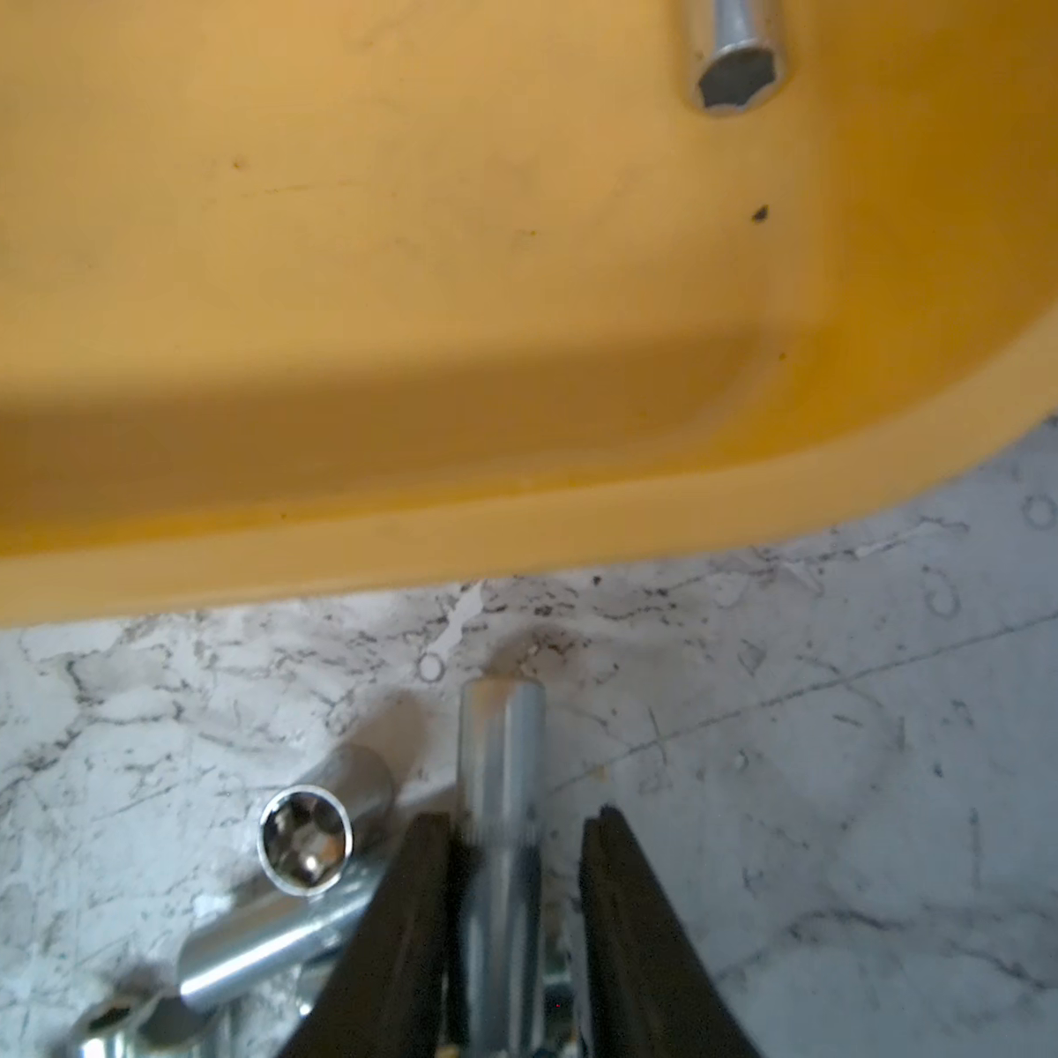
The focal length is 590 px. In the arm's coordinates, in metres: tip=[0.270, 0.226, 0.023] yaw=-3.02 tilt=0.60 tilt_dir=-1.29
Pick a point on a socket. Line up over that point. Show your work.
Socket: pixel (501, 778)
Spot straight below the gripper: (524, 854)
Offset right in the image ≈ -0.002 m
Offset up in the image ≈ 0.013 m
Image right, in the arm's axes = (cos(yaw), sin(yaw)) = (cos(-3.02), sin(-3.02)) = (-0.993, -0.121)
Image up, in the arm's axes = (-sin(yaw), cos(yaw)) = (0.121, -0.993)
Move = offset right * image right + offset up * image up = -0.002 * (-0.993, -0.121) + 0.013 * (0.121, -0.993) = (0.004, -0.013) m
Target = tip + move = (0.270, 0.226) + (0.004, -0.013) = (0.274, 0.213) m
Length of the move = sqrt(0.004^2 + (-0.013)^2) = 0.014 m
Lined up before moving (within 0.02 m)? 0.014 < 0.02, so yes
